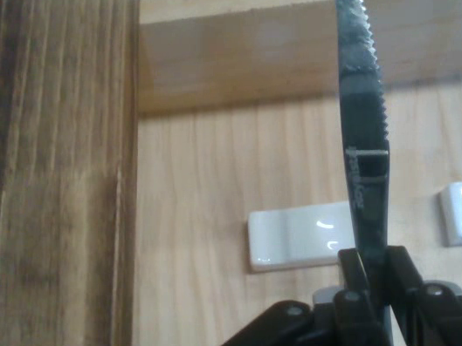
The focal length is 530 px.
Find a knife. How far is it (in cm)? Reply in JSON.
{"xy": [362, 101], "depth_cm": 16.3}
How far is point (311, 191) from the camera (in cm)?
31.3
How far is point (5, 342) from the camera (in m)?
0.196
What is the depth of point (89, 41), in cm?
23.7
